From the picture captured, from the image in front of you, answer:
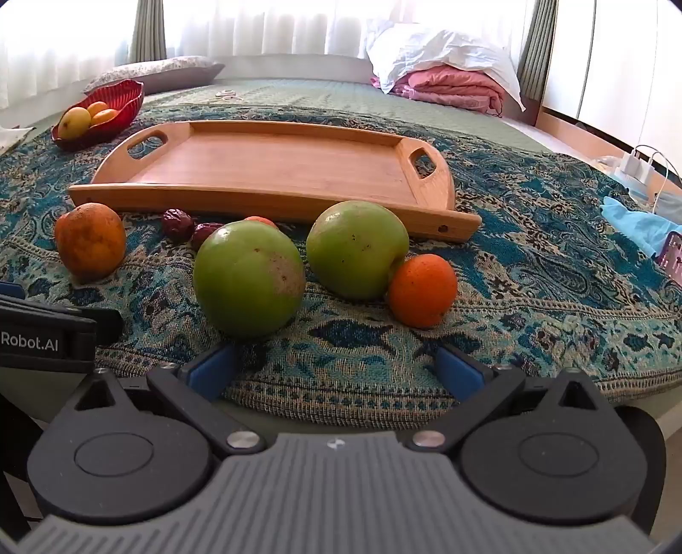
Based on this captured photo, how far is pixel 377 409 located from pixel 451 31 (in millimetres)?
1622

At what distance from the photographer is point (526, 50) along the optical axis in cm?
122.9

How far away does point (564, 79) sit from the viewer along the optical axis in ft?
3.42

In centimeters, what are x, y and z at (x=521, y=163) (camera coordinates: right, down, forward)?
(37.4, -21.8, 53.8)

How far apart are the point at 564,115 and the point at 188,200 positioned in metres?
1.73

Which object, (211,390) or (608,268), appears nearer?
(211,390)

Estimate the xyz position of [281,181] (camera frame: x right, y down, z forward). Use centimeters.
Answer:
(-5.2, -8.5, 29.1)

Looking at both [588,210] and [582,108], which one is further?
[582,108]

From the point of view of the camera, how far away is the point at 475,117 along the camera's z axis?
103.4cm

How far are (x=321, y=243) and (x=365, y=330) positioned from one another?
0.169 feet

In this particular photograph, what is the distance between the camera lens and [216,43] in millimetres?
1358

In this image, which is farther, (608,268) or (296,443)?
(608,268)

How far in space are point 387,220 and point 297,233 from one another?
8.5 centimetres

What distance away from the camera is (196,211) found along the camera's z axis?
0.778 ft

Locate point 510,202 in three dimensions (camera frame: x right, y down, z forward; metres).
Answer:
(0.217, -0.086, 0.348)

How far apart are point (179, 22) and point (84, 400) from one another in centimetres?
207.4

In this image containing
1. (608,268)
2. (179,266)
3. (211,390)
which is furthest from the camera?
(608,268)

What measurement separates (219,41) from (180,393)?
1942 millimetres

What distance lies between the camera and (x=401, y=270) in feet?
0.54

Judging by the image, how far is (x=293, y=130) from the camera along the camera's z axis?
424mm

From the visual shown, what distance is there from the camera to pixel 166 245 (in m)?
0.20

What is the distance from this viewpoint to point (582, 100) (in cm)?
94.0

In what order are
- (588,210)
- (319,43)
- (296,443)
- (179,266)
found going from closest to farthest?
(296,443), (179,266), (588,210), (319,43)
